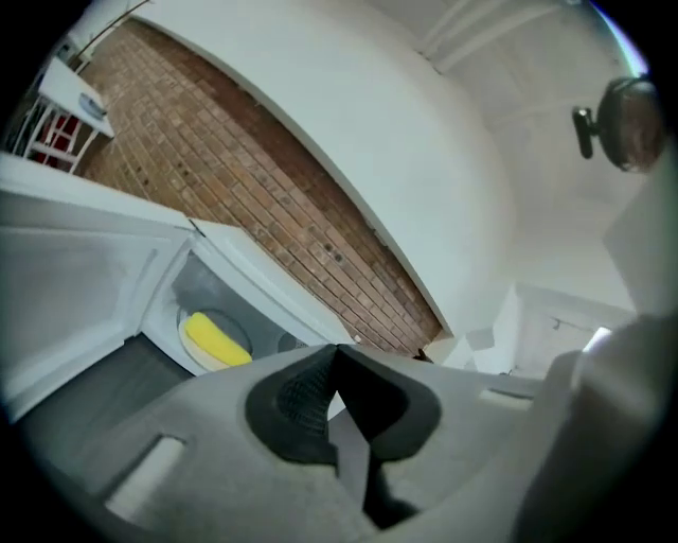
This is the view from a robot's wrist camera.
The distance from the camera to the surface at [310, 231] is 708 mm.
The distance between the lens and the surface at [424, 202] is 714 mm.
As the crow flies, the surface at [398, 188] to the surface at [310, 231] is 449 mm.
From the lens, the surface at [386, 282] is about 871 mm away.
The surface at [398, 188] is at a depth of 658 mm.
